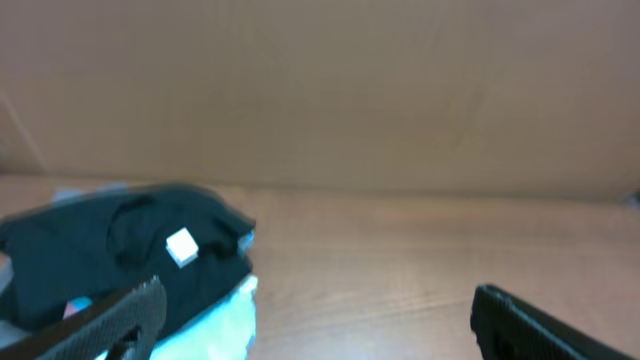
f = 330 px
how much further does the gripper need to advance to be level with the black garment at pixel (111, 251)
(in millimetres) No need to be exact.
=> 211 mm
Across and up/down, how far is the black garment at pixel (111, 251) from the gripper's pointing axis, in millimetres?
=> 230 mm left, 153 mm down
